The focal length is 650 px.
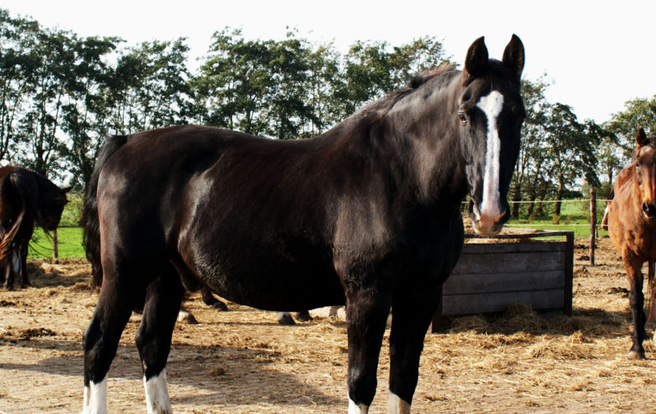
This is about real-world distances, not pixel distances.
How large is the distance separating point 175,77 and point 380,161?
33.3m

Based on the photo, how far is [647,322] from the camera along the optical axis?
317 inches

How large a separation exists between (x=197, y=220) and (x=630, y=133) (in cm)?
5461

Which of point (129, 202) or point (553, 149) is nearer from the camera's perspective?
point (129, 202)

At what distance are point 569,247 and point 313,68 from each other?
3106cm

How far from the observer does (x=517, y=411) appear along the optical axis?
4512 mm

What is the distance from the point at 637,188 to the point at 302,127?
29680 mm

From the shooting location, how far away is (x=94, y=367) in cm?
351

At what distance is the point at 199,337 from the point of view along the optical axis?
7210mm

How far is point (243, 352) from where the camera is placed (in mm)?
6426

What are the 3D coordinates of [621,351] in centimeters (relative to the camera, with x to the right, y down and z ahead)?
(297, 146, 656)

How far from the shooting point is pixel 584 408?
460 cm

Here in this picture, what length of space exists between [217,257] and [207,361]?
115 inches

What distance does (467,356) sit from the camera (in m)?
6.27

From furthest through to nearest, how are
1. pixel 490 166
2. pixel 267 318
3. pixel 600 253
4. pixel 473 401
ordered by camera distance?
1. pixel 600 253
2. pixel 267 318
3. pixel 473 401
4. pixel 490 166

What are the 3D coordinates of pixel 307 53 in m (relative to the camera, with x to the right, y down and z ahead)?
(-1.20, -8.98, 37.84)

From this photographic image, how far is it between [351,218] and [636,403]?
3.03 m

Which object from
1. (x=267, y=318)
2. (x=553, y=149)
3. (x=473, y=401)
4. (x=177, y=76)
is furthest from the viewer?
(x=553, y=149)

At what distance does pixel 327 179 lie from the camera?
3.26m

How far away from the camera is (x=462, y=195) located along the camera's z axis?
311cm

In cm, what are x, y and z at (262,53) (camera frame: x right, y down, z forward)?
(-359, -840, 3536)

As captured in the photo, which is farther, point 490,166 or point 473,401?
point 473,401
